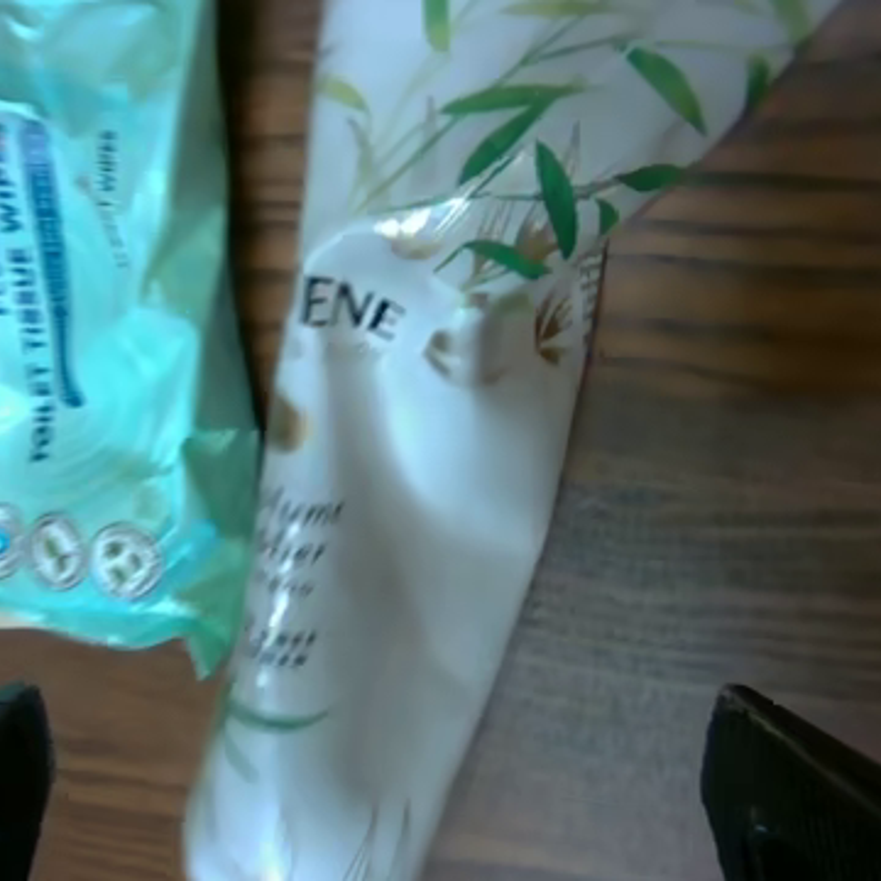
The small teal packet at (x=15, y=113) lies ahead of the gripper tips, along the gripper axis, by 0.068 m.
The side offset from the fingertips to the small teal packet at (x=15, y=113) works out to 0.059 m left.
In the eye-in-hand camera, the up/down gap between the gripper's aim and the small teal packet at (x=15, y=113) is 0.066 m up.
